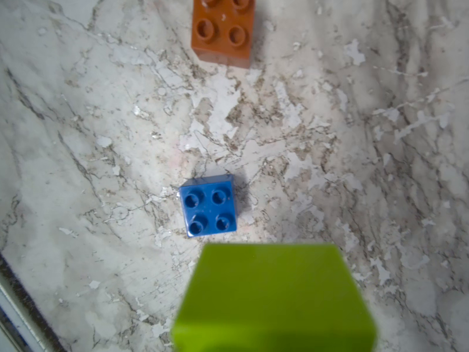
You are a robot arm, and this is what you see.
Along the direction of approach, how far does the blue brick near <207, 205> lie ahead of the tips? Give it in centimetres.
About 3.8 cm along the axis.

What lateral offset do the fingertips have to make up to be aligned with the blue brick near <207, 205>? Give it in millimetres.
For the blue brick near <207, 205>: 33 mm to the left.

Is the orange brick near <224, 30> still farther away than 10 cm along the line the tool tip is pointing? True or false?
False

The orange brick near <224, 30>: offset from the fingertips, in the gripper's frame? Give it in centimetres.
The fingertips will meet the orange brick near <224, 30> after a gripper-frame move of 2.0 cm to the left, 10.5 cm up and 6.2 cm forward.

